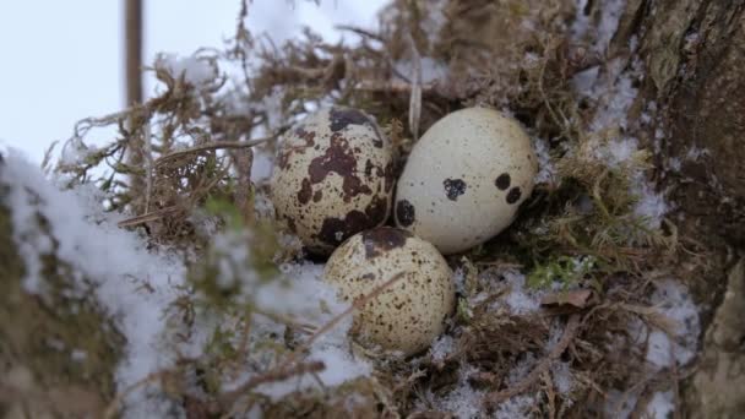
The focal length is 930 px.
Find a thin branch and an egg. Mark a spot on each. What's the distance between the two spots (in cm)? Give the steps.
Thin branch: at (211, 148), depth ≈ 19.6 cm
Egg: at (466, 179), depth ≈ 20.1 cm
Offset across the image ≈ 5.5 cm
Depth offset = 20.1 - 19.6 = 0.5 cm
Distance = √(offset across the image² + depth offset²) = √(5.5² + 0.5²) = 5.5 cm
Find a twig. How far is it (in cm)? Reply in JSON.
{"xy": [340, 319], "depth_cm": 17.0}
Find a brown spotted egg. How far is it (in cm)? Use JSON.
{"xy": [332, 178], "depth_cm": 20.2}
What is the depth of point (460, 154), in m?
0.202
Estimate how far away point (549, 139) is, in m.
0.218
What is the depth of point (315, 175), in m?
0.202
